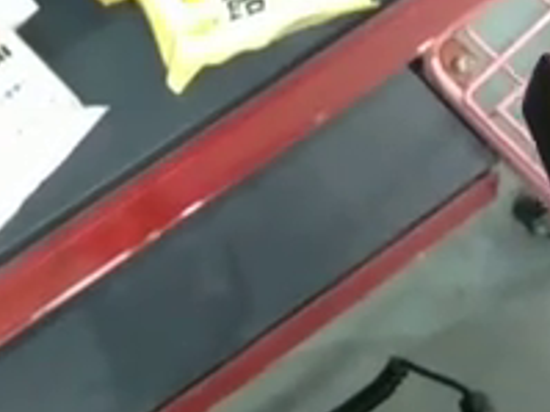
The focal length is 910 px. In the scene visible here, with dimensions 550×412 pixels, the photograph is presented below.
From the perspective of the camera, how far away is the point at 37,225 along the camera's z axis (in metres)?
0.483

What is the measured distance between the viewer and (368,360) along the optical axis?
0.969 metres

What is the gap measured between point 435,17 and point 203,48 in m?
0.160

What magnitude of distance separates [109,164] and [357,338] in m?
0.528

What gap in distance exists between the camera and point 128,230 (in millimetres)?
514

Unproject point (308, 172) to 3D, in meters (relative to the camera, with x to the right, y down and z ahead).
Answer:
(0.029, -0.033, 0.931)

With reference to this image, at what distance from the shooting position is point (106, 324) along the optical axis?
862 millimetres

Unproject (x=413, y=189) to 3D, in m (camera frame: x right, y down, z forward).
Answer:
(0.130, -0.017, 0.935)

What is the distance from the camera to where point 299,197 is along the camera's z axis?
922mm

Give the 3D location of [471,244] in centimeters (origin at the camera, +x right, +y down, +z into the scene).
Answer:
(19.9, 3.9, 101.7)

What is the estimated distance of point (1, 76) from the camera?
1.578 feet

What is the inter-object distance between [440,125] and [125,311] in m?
0.368

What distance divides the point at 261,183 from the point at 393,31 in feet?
1.229

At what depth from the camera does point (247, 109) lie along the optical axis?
526 millimetres

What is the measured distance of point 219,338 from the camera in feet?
2.859

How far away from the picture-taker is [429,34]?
1.944ft
